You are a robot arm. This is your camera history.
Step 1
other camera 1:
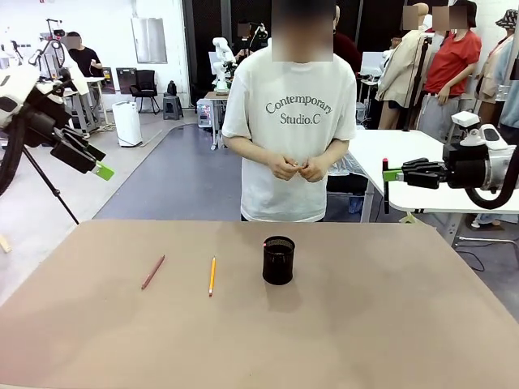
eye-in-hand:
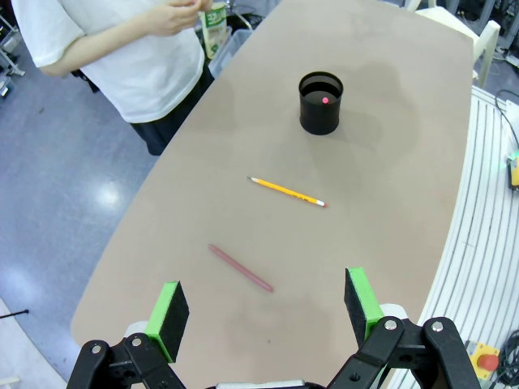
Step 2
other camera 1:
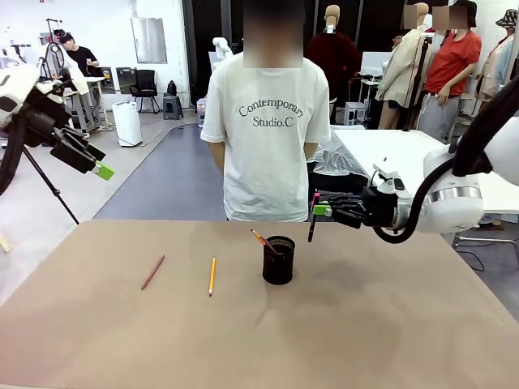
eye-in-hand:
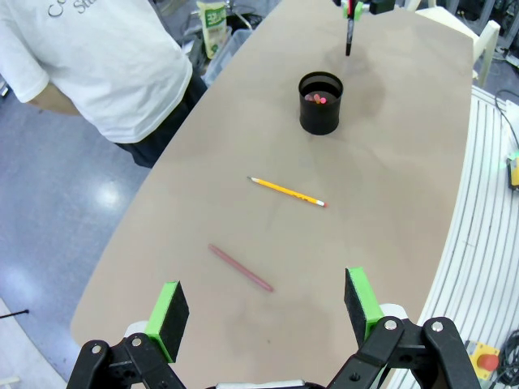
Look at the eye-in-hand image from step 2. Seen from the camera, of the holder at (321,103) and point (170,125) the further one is point (170,125).
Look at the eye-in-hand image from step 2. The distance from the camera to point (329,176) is 21.5 inches.
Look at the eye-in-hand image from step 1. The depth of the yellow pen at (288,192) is 21.4 inches.
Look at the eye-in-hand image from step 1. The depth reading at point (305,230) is 20.4 inches.
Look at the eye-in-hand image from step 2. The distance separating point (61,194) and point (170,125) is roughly 60.2 inches.
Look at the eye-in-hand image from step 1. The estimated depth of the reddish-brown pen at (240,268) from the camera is 20.0 inches.
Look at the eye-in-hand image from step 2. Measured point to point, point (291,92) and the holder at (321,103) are 5.4 inches apart.
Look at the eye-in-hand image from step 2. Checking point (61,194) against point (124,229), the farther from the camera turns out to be point (61,194).
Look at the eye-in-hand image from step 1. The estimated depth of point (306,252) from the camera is 19.9 inches.
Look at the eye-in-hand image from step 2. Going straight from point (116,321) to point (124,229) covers 7.5 inches.
